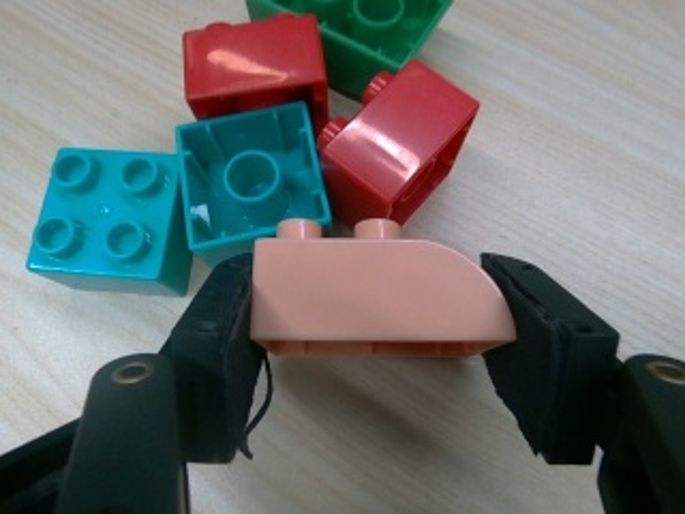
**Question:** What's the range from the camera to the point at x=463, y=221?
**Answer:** 5.0 inches.

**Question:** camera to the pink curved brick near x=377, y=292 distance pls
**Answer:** 3.0 inches.

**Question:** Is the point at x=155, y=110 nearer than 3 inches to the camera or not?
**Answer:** No.

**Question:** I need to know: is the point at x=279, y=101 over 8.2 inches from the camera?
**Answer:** No.

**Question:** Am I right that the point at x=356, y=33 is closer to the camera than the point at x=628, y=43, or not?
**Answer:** Yes.

